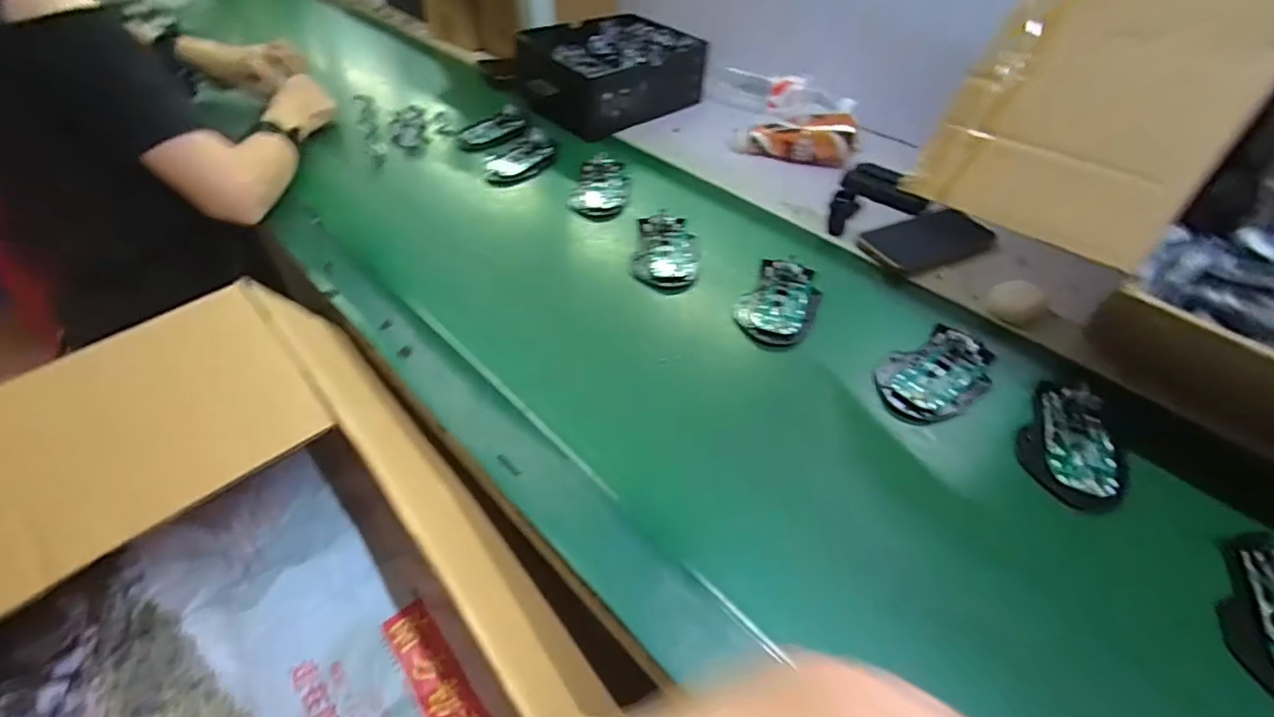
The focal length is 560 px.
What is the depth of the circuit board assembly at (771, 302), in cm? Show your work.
Endpoints: (803, 264), (757, 342)
Real span ≈ 8.9 cm
Apparent span = √((803 - 757)² + (342 - 264)²) = 91 px
Depth = focal length · real span / apparent span = 560 · 8.9 / 91 = 54.8 cm
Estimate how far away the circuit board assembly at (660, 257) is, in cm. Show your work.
Endpoints: (664, 211), (664, 292)
Real span ≈ 8.8 cm
Apparent span = 292 - 211 = 81 px
Depth = focal length · real span / apparent span = 560 · 8.8 / 81 = 60.8 cm
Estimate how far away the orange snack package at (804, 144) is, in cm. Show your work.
Endpoints: (737, 141), (857, 140)
Real span ≈ 16.1 cm
Apparent span = √((857 - 737)² + (141 - 140)²) = 120 px
Depth = focal length · real span / apparent span = 560 · 16.1 / 120 = 75.1 cm
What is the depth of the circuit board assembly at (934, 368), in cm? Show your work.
Endpoints: (886, 408), (985, 343)
Real span ≈ 10.2 cm
Apparent span = √((985 - 886)² + (408 - 343)²) = 118 px
Depth = focal length · real span / apparent span = 560 · 10.2 / 118 = 48.4 cm
